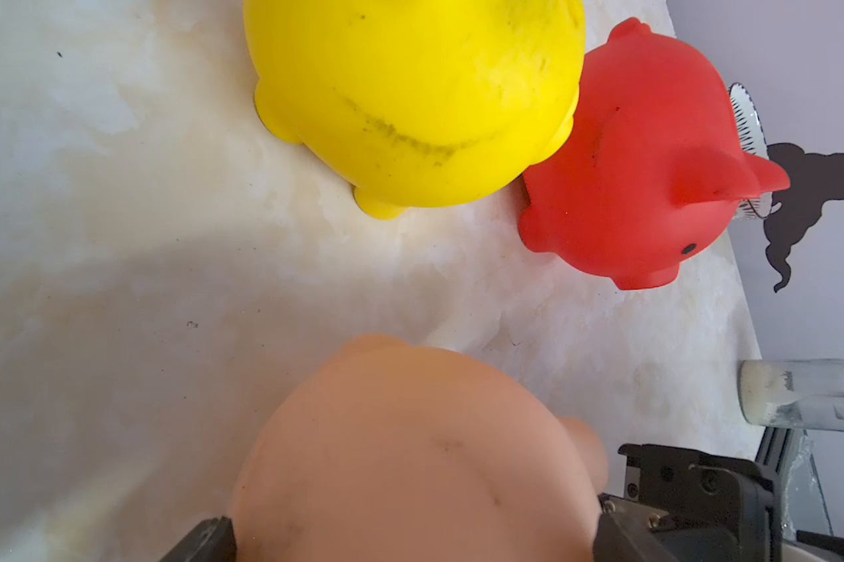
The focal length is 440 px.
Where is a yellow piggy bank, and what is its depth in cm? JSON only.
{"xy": [414, 21], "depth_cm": 10.9}
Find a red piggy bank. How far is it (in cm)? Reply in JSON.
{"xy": [639, 192], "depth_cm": 20.3}
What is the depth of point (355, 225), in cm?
19.2
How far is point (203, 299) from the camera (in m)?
0.149
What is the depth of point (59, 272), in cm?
12.6
